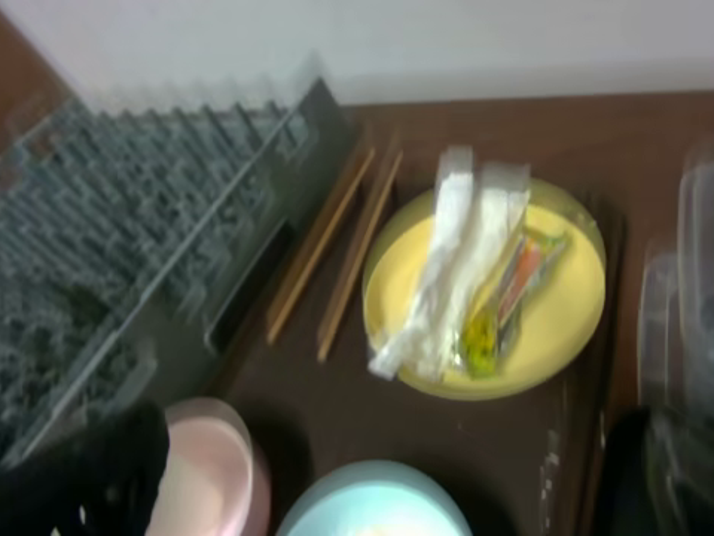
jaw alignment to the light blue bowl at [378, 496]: left: 12 mm; down: 161 mm
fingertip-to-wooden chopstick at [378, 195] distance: 426 mm
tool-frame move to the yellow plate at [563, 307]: right: 119 mm; down: 104 mm; forward: 240 mm
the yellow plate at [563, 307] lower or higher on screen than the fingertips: higher
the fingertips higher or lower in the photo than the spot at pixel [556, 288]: lower
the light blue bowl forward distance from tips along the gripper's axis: 122 mm
